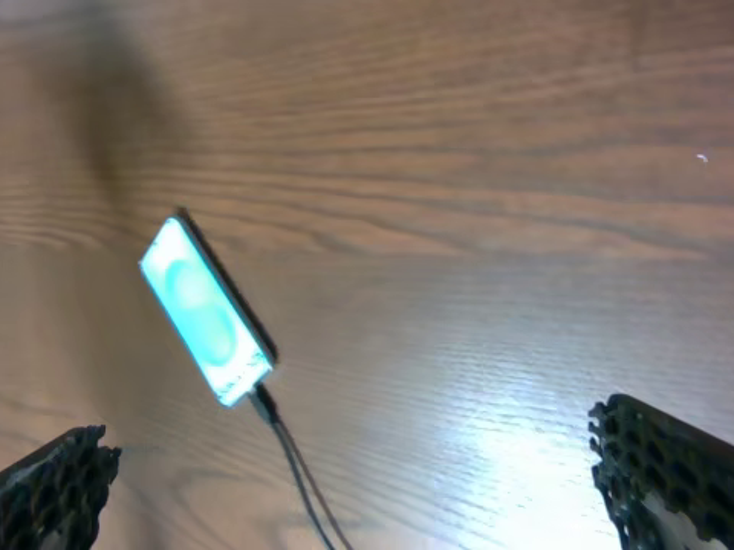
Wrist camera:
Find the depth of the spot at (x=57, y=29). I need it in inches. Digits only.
17.4

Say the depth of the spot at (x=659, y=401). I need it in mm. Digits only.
240

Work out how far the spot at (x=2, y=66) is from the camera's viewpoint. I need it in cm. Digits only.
50.0

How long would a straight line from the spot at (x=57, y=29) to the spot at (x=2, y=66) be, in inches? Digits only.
4.5

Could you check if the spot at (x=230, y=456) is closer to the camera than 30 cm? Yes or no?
no

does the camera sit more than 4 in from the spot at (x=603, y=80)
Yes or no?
yes

